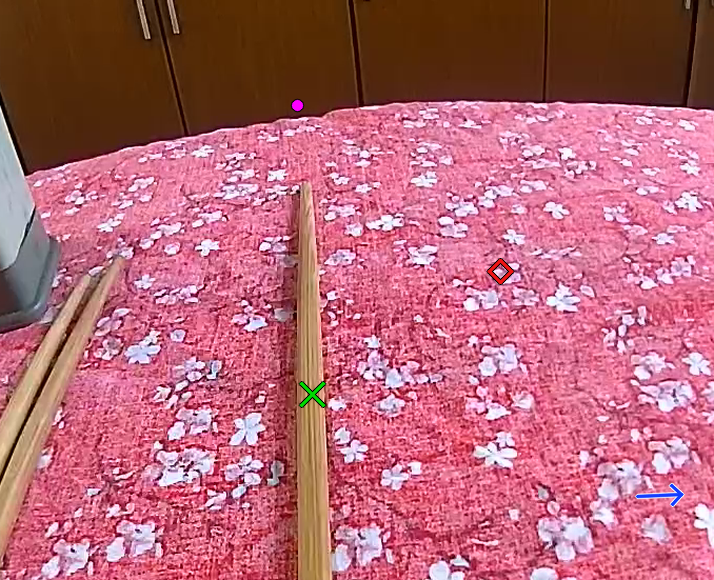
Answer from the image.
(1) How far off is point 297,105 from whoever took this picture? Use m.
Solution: around 1.394 m
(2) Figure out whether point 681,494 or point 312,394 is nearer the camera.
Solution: point 681,494
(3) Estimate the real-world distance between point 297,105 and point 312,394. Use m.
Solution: around 1.307 m
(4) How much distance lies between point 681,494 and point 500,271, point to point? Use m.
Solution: around 0.100 m
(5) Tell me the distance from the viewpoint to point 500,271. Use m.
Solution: around 0.216 m
